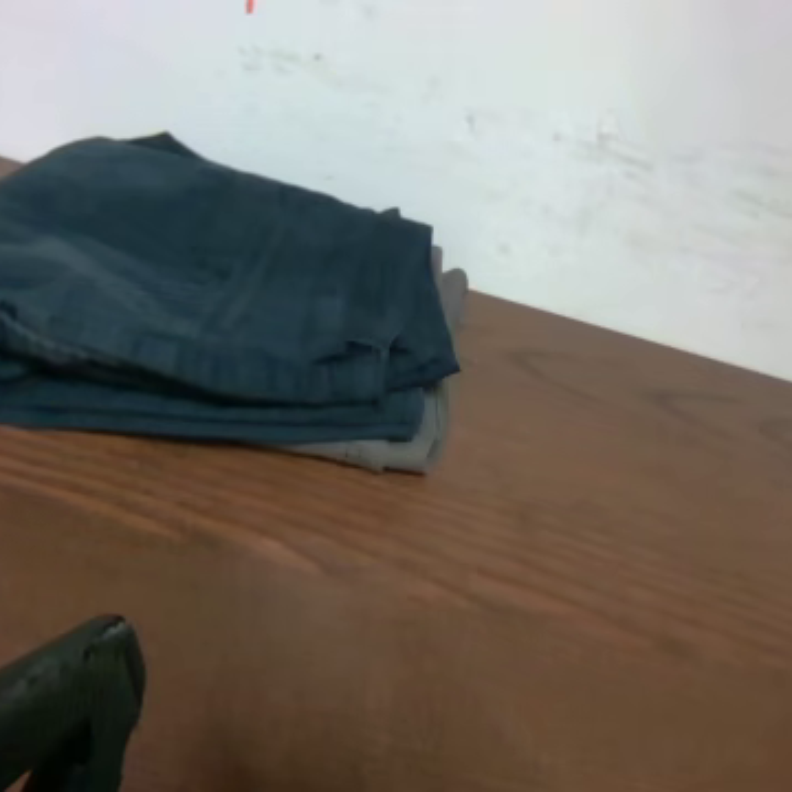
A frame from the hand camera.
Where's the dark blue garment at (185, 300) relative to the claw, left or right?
Left

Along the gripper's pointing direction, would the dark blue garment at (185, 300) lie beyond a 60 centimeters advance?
No

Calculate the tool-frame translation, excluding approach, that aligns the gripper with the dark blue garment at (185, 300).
Left 16.0 centimeters, down 4.9 centimeters

